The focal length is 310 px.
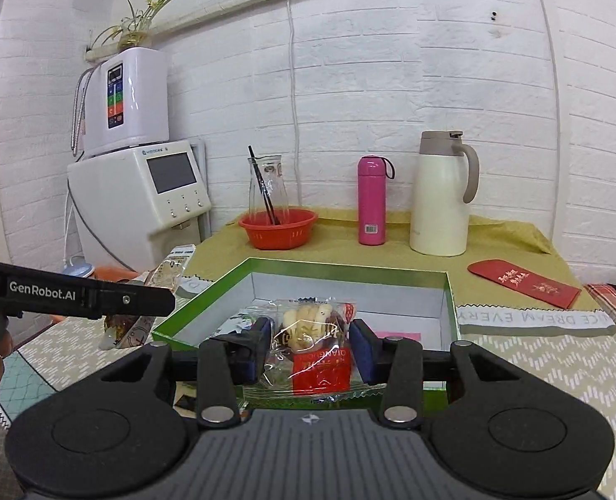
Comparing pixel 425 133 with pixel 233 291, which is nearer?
pixel 233 291

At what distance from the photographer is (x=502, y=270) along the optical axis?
508 mm

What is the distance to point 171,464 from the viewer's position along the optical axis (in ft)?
0.134

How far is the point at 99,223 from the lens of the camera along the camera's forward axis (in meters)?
0.793

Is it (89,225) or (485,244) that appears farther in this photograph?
(89,225)

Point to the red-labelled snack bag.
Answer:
[314, 347]

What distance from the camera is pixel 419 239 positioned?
64.4 cm

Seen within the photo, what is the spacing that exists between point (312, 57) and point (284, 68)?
0.079 metres

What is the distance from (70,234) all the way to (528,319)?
1.292 meters

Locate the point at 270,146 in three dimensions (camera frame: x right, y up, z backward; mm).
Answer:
(-101, 277, -802)

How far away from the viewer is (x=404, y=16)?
0.572 m

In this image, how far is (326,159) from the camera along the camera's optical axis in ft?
2.507

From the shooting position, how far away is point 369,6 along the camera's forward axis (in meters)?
0.588

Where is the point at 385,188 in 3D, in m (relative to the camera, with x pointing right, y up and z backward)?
(0.176, 0.140, -0.685)

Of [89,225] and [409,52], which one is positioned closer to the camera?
[409,52]

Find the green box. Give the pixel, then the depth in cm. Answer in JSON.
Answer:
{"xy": [310, 268], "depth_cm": 42.6}

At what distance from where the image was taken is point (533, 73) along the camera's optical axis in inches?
20.00

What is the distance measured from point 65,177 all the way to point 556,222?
5.001 feet

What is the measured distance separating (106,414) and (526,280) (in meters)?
0.598
